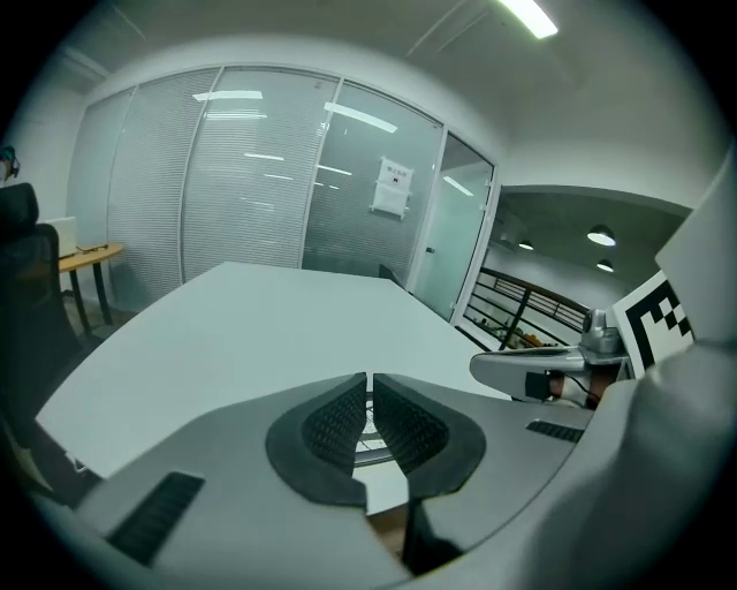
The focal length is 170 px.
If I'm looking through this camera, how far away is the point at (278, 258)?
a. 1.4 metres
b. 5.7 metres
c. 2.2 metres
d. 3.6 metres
a. 1.4 metres
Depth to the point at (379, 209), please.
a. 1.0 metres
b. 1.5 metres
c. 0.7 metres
b. 1.5 metres
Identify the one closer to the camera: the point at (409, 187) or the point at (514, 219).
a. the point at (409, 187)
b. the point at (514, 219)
a. the point at (409, 187)
